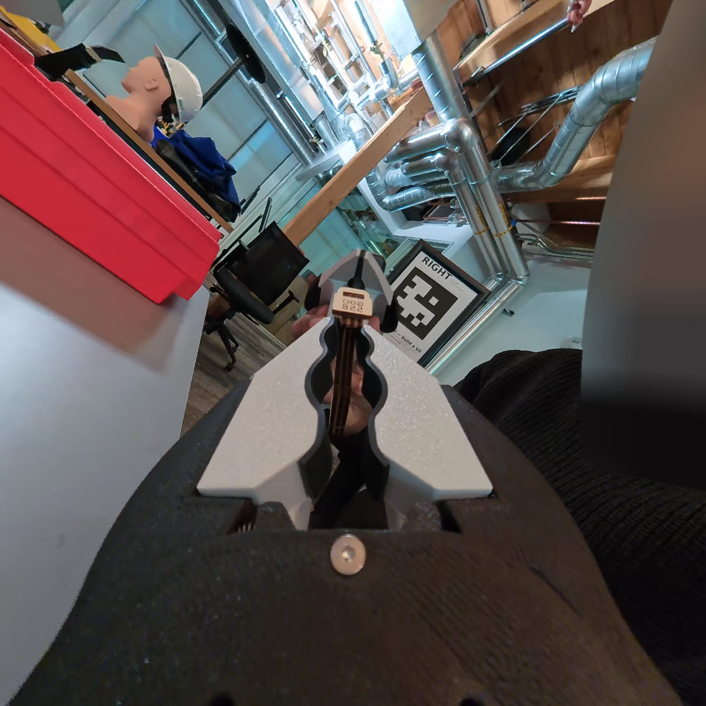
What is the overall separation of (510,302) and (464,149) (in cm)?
157.1

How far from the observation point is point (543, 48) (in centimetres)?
227.5

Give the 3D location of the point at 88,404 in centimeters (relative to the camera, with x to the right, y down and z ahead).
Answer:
(-15.4, 3.0, 17.2)

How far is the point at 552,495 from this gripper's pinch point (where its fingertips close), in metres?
0.108

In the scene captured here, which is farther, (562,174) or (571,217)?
(571,217)

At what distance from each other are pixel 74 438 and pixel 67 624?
0.143m

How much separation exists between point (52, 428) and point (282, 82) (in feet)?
18.846

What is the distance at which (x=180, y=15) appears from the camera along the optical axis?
4.778 metres

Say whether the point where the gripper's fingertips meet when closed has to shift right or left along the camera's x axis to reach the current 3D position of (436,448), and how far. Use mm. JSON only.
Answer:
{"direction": "right", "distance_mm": 21}

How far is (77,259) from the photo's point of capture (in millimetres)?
289

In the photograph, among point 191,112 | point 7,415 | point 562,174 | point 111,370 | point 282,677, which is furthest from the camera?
point 562,174

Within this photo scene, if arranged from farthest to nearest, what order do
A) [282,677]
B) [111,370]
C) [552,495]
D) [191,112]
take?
1. [191,112]
2. [111,370]
3. [552,495]
4. [282,677]

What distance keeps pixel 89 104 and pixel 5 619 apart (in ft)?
6.495

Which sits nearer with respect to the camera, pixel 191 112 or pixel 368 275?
pixel 368 275

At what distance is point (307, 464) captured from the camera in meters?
0.070

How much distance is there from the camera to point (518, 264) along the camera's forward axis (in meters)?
2.874

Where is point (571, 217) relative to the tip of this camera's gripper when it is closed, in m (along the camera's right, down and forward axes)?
(2.160, -1.319, 2.769)

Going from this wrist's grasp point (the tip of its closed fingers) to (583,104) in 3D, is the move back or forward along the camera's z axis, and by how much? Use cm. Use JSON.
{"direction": "forward", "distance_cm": 149.5}

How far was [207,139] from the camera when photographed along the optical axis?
1.344m

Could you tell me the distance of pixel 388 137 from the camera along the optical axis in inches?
106.26

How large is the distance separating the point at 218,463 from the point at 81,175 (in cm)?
36.0

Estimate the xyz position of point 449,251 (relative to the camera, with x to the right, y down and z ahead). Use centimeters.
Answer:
(107.0, -111.8, 327.0)

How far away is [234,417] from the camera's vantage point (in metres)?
0.082

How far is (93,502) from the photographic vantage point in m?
0.135

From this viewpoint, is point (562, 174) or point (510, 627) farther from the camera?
point (562, 174)

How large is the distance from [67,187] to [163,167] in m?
1.353

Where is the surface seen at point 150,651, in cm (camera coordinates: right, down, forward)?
(-2.8, 4.0, 4.0)
